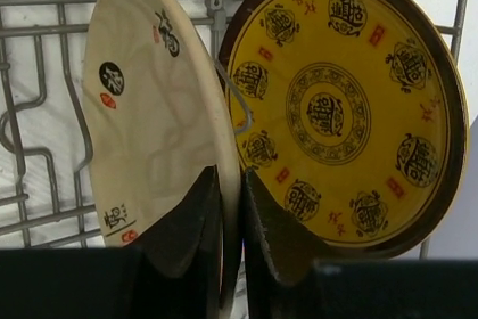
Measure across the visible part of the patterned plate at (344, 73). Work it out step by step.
Real size ≈ 14.4 cm
Edges: (244, 1), (449, 205)
Size in the image = √((449 − 244)² + (205 − 1)²) = 289 px
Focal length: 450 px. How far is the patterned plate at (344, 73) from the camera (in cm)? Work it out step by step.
Distance from the camera = focal length × real size / size in the image = 450 × 14.4 / 289 = 22.4 cm
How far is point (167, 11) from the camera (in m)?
0.151
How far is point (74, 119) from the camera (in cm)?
23.8
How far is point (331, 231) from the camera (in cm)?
23.3
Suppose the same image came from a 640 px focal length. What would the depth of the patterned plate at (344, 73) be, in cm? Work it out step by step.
Distance from the camera = focal length × real size / size in the image = 640 × 14.4 / 289 = 31.9 cm
